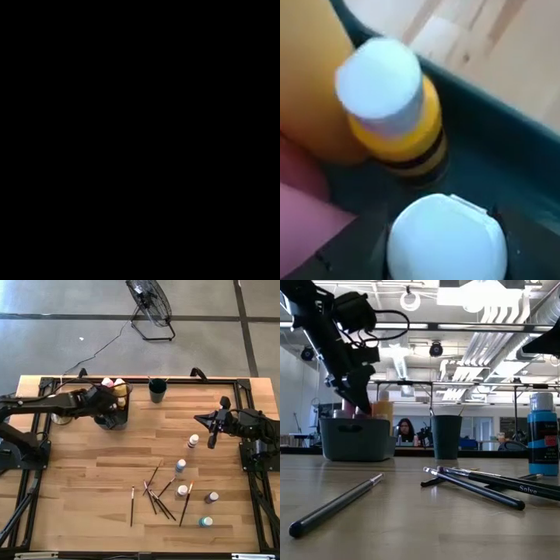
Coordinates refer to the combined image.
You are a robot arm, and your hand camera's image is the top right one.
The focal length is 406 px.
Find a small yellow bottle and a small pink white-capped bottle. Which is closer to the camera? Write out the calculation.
Small yellow bottle: at (390, 106), depth ≈ 11.9 cm
Small pink white-capped bottle: at (443, 259), depth ≈ 8.6 cm
Depths: 8.6 < 11.9
Closer to the camera: small pink white-capped bottle
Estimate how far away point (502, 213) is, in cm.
9.9
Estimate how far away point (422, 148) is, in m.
0.150
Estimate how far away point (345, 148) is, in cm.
19.4
